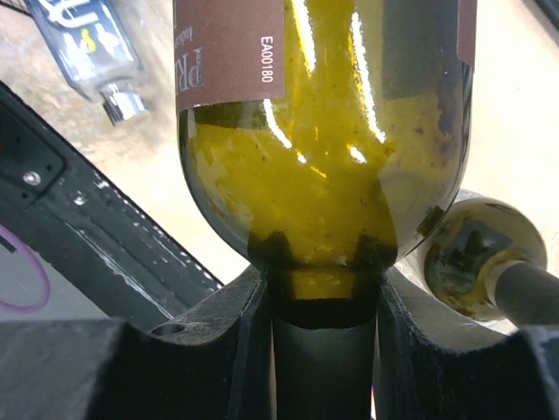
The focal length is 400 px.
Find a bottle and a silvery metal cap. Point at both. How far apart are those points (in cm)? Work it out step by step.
Bottle: at (71, 9), depth ≈ 31.5 cm
Silvery metal cap: at (124, 104), depth ≈ 34.2 cm
Offset in the image plane ≈ 7.6 cm
Depth offset = 34.2 - 31.5 = 2.7 cm
Distance = sqrt(offset in the image plane^2 + depth offset^2) = sqrt(7.6^2 + 2.7^2) = 8.1 cm
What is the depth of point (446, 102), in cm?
9.2
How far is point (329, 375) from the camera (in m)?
0.110
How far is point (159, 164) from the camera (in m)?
0.412
